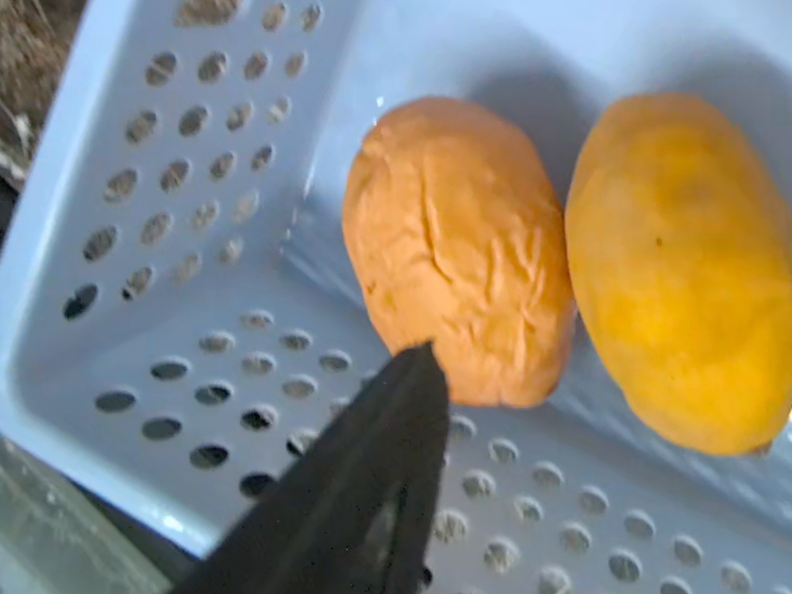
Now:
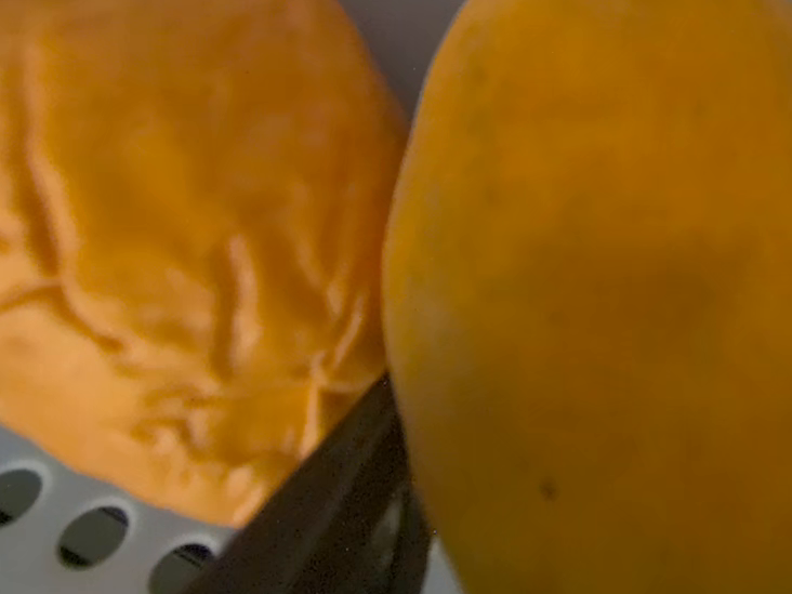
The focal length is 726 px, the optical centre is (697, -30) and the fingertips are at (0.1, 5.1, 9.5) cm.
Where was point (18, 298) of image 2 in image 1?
[418, 258]
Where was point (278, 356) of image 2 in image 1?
[509, 296]
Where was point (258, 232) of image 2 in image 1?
[503, 239]
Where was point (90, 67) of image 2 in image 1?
[445, 167]
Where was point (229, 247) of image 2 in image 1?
[492, 243]
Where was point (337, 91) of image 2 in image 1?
[528, 182]
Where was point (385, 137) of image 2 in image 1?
[546, 207]
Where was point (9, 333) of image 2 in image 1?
[412, 274]
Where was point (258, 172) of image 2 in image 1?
[503, 213]
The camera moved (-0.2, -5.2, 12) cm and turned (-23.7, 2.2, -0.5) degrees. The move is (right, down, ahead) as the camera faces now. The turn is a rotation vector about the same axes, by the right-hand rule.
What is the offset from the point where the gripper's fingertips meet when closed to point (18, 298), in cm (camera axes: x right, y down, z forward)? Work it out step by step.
In image 1: (418, 258)
Lens distortion: small
Corrected for the turn = (418, 258) rotated by (23.7, -2.2, 0.5) degrees = (405, -57)
Disparity in x = 405 − 18 = 387 px
Pixels from centre = 405 − 697 = -292 px
Depth = (focal length × move right − pixels from centre × move ahead) / disparity = (726 × (-0.2) − (-292) × 12) / 387 = (-145.2 − (-3504)) / 387 = 3358.8 / 387 = 8.7 cm
Right of the camera ≈ -8.1 cm
Down from the camera ≈ 3.7 cm
Offset = (right, down, depth) − fingertips = (-8.1, 3.7, 8.7) − (0.1, 5.1, 9.5) = (-8.2, -1.4, -0.8) cm
Between the fingers? no
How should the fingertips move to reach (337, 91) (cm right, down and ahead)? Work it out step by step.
In image 1: (528, 182)
Lens distortion: small, but non-square pixels can throw off triangulation
Depth ≈ 9.5 cm
Right of the camera = (x − centre x) × depth / focal length = (337 − 697) × 9.5 / 726 = -4.7 cm
Down from the camera = (y − centre y) × depth / focal length = (91 − (-30)) × 9.5 / 726 = 1.6 cm
Offset = (right, down, depth) − fingertips = (-4.7, 1.6, 9.5) − (0.1, 5.1, 9.5) = (-4.8, -3.5, 0.0) cm
Between the fingers? no
